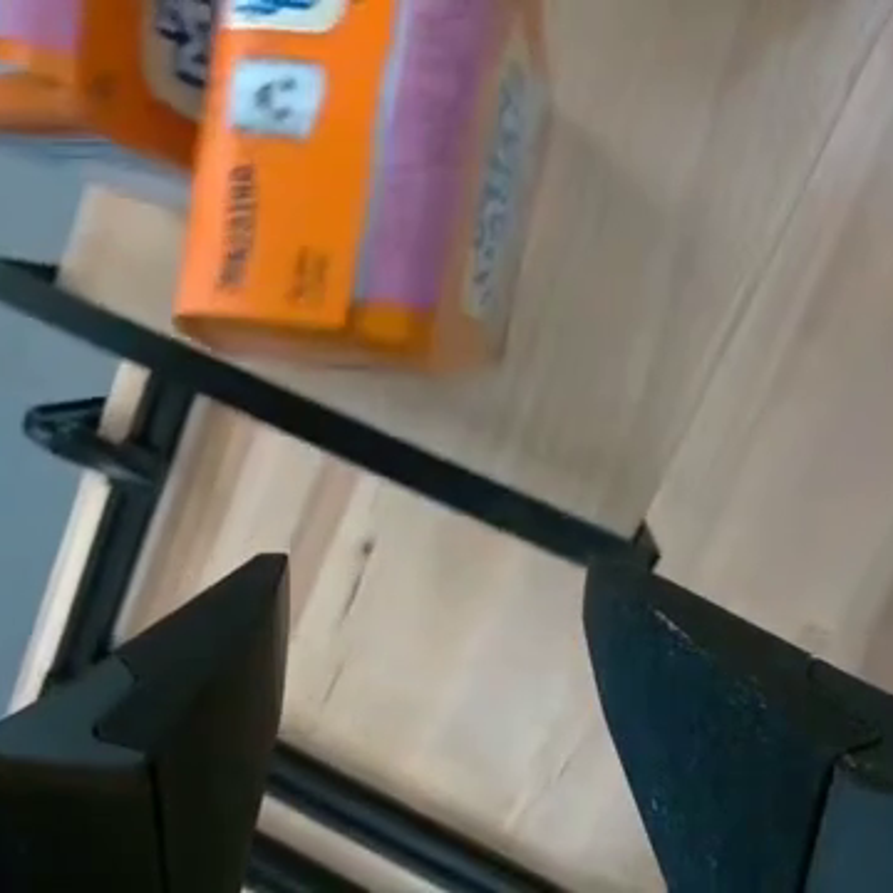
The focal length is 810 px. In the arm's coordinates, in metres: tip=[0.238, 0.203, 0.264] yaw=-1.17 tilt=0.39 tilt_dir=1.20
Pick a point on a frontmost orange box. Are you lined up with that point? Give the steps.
Frontmost orange box: pixel (373, 145)
Where the gripper would land: (527, 498)
Offset right in the image ≈ -0.012 m
Offset up in the image ≈ 0.062 m
Image right, in the arm's axes = (cos(yaw), sin(yaw)) = (cos(-1.17), sin(-1.17)) = (0.390, -0.921)
Image up, in the arm's axes = (-sin(yaw), cos(yaw)) = (0.921, 0.390)
Move = offset right × image right + offset up × image up = -0.012 × (0.390, -0.921) + 0.062 × (0.921, 0.390) = (0.052, 0.035) m
Target = tip + move = (0.238, 0.203) + (0.052, 0.035) = (0.290, 0.238) m
Length of the move = √(0.052² + 0.035²) = 0.063 m
Lined up (within 0.02 m)? 0.063 ≥ 0.02, so no
